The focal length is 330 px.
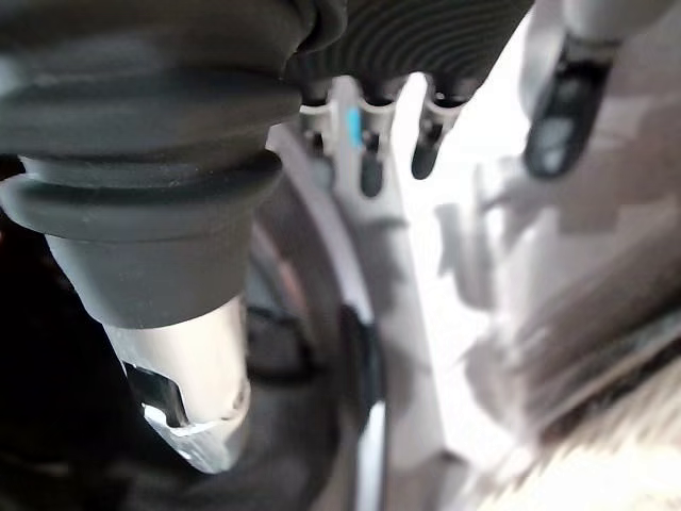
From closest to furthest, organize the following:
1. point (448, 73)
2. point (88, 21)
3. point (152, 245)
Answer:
point (88, 21)
point (152, 245)
point (448, 73)

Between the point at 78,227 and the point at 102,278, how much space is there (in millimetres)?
12

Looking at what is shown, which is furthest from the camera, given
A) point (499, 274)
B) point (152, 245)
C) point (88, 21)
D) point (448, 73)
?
point (499, 274)

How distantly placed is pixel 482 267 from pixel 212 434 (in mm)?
584

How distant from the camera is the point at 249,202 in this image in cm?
6.6

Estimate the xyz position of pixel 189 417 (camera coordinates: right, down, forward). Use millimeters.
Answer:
(-35, 39, 89)

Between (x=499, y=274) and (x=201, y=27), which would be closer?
(x=201, y=27)

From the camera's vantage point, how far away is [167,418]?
8.8 centimetres

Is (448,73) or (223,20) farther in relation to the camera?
(448,73)

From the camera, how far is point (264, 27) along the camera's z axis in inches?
1.97

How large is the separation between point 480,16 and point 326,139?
0.10m

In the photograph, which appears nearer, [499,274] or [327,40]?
[327,40]

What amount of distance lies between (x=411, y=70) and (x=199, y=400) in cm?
10.5

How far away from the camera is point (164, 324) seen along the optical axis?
2.91 inches

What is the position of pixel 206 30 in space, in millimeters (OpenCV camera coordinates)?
(-16, -32, 45)

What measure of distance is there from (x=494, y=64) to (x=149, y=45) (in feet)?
0.30

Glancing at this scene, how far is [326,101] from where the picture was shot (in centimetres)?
14.8

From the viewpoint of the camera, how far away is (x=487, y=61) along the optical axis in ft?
0.29

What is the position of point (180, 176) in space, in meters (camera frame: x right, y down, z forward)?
(-0.024, -0.016, 0.057)

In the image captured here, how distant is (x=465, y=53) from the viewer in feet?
0.28

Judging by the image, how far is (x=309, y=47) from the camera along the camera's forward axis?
2.84 inches

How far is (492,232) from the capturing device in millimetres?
568

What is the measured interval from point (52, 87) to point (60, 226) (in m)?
0.02
